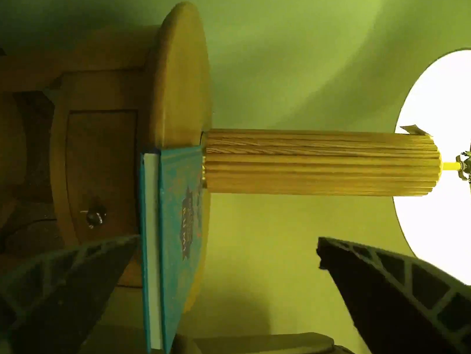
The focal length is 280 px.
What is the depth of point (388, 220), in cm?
128.3
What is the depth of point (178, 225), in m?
0.251
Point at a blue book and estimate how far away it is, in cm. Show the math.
Location: (170, 173)
Opposite edges: (171, 149), (173, 338)
Apparent size = sqrt((173 - 171)^2 + (338 - 149)^2) = 189 px
Actual size: about 15.7 cm
Depth = focal length * actual size / apparent size = 280 * 15.7 / 189 = 23.3 cm
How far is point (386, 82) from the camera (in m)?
0.818
